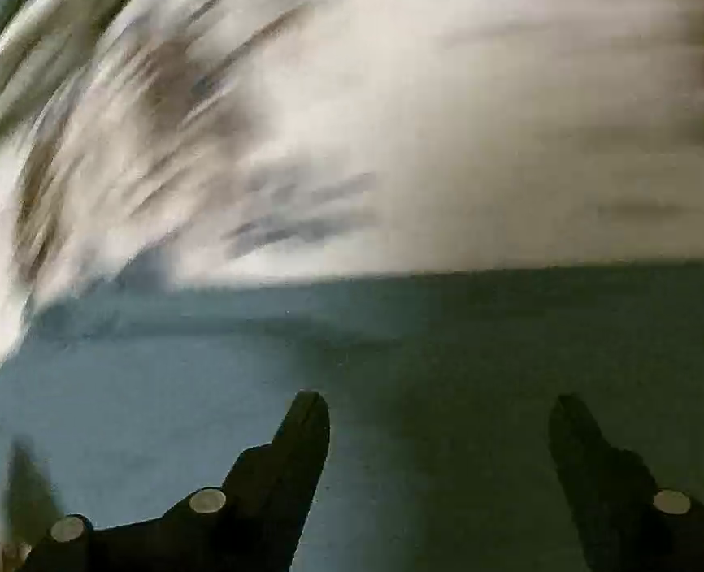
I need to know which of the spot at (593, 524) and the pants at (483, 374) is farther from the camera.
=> I think the pants at (483, 374).
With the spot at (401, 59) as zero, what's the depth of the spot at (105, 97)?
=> About 6.7 centimeters further away.
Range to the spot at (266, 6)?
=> Approximately 13.3 centimeters.
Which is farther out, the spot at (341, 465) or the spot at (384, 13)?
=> the spot at (341, 465)
